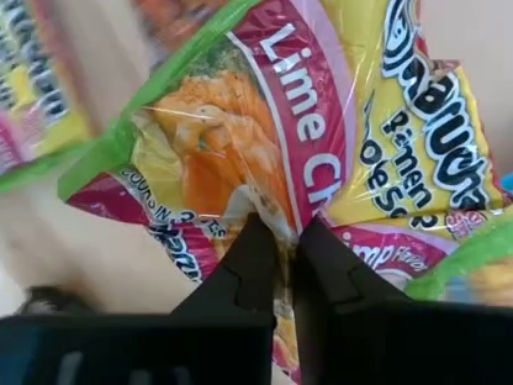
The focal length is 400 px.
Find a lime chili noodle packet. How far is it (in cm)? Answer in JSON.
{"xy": [300, 119], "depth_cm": 8.9}
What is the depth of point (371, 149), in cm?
11.2
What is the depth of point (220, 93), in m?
0.090
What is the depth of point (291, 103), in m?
0.089
